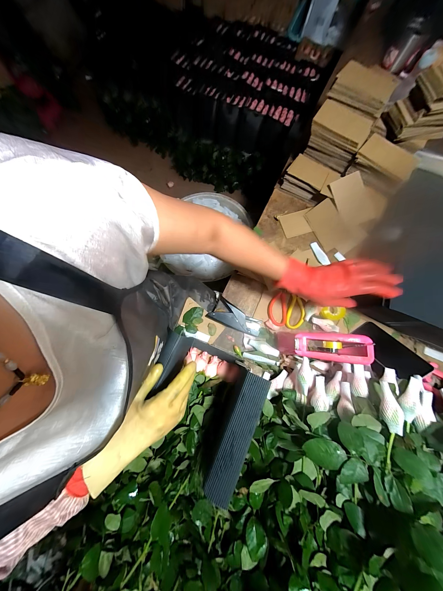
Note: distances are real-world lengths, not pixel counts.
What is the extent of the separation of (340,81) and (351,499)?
35.85 inches

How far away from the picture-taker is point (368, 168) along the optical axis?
0.52 m

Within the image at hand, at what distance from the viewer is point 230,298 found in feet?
1.88

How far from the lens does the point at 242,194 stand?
1527mm

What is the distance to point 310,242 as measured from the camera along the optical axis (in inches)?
23.76

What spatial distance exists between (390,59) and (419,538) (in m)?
1.31

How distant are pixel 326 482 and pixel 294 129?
4.817 feet

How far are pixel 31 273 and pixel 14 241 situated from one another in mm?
23

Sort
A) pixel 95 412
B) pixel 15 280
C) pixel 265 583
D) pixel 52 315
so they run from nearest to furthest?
pixel 15 280
pixel 52 315
pixel 95 412
pixel 265 583

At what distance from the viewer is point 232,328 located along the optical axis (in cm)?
54.7

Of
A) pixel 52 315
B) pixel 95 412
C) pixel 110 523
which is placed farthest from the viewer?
pixel 110 523

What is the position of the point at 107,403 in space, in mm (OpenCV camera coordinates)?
(-145, 138, 244)

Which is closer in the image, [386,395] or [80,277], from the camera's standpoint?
[80,277]

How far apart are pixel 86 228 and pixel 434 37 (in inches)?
50.88

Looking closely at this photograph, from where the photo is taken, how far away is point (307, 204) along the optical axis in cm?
61.6

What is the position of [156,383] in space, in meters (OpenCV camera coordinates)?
(-0.120, 0.162, 0.353)

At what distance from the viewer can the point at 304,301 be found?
557mm

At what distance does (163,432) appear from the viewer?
12.70 inches

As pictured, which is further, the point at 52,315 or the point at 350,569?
the point at 350,569

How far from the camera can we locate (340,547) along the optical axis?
0.32 meters

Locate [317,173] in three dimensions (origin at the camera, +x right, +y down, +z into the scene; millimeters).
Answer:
(284, -362, 570)

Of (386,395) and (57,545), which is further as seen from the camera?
(57,545)

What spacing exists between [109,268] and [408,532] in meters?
0.52
